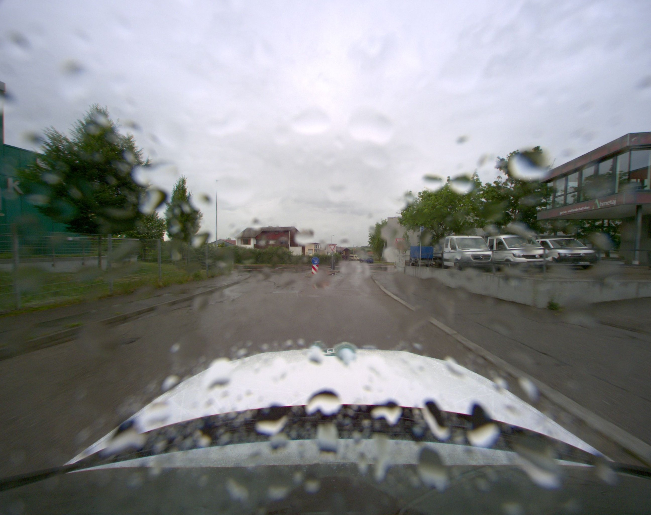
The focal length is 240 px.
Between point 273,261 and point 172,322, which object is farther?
point 273,261

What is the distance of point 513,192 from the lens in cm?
2235

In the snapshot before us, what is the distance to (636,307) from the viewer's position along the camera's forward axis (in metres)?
5.75

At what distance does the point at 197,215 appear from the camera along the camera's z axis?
59.1 feet

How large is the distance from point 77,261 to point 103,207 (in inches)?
170

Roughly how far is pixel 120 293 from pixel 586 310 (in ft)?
46.3

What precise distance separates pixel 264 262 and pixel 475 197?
38742 mm

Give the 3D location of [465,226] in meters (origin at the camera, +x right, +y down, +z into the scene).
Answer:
(11.66, -2.47, 20.96)

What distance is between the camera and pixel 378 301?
838 cm

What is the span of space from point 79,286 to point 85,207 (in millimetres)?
3367

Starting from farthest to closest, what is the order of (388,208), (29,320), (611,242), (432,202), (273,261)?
(273,261), (611,242), (388,208), (432,202), (29,320)

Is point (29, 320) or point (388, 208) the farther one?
point (388, 208)

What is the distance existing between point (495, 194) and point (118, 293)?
26.6 m

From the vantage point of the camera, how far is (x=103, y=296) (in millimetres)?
8098

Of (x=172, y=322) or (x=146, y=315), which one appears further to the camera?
(x=146, y=315)

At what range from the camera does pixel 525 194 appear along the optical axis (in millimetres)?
22557

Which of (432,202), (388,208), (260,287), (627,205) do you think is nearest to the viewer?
(260,287)

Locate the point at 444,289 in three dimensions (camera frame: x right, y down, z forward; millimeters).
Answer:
(4940, 1404, 10470)

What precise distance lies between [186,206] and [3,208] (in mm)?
8399

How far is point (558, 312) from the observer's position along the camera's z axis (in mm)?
5903

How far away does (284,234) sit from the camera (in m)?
58.2

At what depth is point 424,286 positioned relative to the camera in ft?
38.0

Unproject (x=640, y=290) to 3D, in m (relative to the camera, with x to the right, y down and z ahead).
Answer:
(8.17, 0.89, 6.42)
